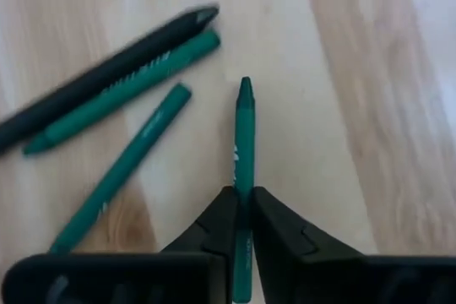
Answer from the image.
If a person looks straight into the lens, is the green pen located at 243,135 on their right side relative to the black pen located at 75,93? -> No
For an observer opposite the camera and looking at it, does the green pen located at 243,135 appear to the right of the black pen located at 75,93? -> No
